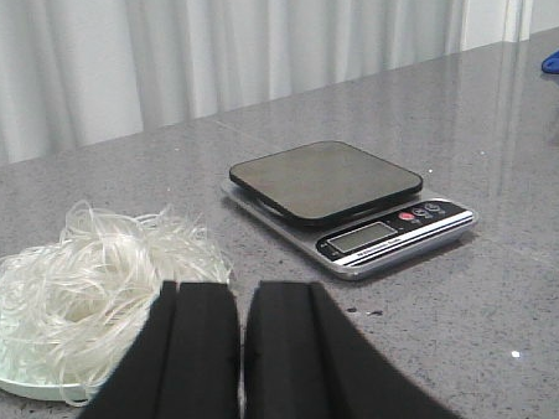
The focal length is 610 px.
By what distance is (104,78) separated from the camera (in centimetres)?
78.9

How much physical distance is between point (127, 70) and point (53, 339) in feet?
1.697

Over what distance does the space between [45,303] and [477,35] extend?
1061 mm

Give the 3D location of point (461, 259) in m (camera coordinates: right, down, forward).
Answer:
(0.142, 0.039, 0.488)

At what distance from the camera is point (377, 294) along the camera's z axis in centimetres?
44.9

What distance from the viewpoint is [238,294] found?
45.2 centimetres

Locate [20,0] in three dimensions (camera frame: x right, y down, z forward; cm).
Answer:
(-30.9, -25.0, 70.5)

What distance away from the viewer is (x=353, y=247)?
46.8 centimetres

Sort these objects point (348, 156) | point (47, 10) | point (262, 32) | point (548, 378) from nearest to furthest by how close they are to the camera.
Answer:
point (548, 378)
point (348, 156)
point (47, 10)
point (262, 32)

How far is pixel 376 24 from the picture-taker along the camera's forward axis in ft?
3.406

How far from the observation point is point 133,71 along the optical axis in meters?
0.803

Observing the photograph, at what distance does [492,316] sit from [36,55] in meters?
0.613

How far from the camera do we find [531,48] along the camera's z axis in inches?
44.96

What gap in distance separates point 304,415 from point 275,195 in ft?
1.464

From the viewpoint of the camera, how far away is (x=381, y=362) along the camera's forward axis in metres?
0.087

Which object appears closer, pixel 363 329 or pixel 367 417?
pixel 367 417

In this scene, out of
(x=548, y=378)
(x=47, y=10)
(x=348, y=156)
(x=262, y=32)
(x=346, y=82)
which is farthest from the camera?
(x=346, y=82)

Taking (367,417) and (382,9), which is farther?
(382,9)

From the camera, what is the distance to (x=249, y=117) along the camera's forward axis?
87.5 centimetres

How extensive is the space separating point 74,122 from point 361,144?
0.385 m

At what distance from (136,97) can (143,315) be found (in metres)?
0.517

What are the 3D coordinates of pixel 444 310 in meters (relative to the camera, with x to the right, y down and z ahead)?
(0.113, 0.069, 0.429)
